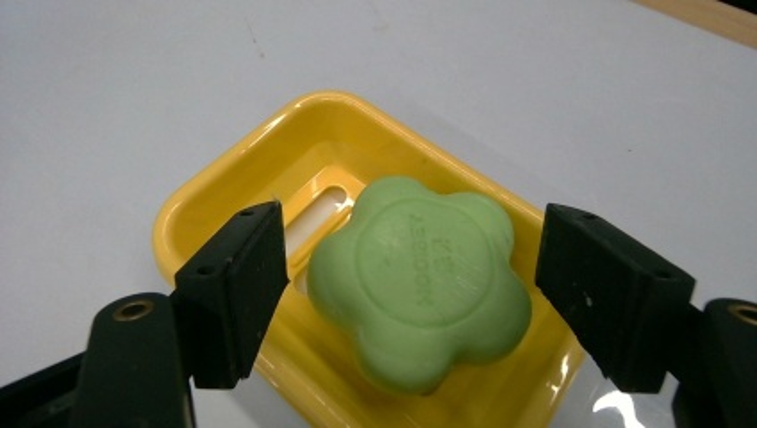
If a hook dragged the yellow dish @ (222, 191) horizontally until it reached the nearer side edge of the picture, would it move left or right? Left.
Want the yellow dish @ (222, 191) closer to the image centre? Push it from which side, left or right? Left.
